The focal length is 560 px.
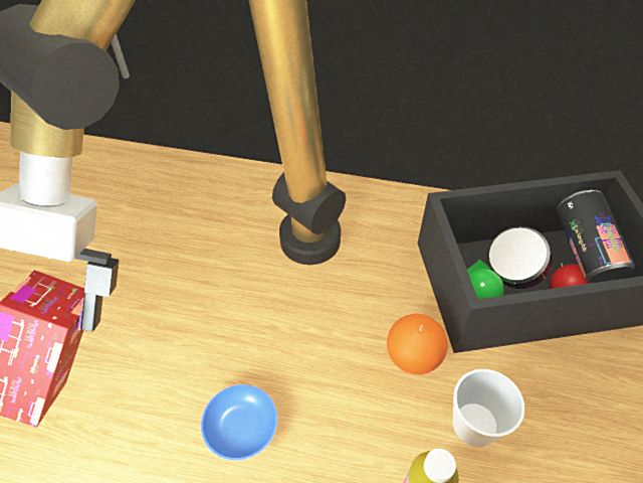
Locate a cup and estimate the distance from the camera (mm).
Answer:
(486, 408), 737 mm

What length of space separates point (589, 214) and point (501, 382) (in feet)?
0.89

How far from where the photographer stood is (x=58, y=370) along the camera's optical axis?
55.8 centimetres

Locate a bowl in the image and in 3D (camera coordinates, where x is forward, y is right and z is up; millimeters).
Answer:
[238,422], at (728, -108, -235)

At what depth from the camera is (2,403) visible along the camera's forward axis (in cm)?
55.3

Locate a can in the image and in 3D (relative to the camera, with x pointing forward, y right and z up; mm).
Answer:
(519,257), at (780, 278, -22)

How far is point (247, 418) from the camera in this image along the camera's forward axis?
73.1 centimetres

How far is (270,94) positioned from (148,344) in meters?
0.40

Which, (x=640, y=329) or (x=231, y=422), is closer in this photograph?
(x=231, y=422)

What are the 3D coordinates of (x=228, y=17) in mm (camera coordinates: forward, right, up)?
(2549, -425, 1022)

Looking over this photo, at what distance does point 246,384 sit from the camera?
0.74 metres

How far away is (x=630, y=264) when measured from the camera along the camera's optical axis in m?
0.74

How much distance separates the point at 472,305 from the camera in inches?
27.58

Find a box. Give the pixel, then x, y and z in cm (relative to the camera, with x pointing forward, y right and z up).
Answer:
(37,344), at (52.8, -26.9, -9.8)

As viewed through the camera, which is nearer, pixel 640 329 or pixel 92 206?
pixel 92 206

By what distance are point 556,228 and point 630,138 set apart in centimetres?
139.1

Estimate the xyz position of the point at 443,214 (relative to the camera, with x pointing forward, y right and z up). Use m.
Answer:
(0.793, 0.173, 0.038)

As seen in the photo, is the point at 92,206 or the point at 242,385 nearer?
the point at 92,206

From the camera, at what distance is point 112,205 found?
966 millimetres

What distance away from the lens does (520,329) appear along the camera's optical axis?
0.76 metres

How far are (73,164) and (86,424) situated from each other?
50.6 centimetres
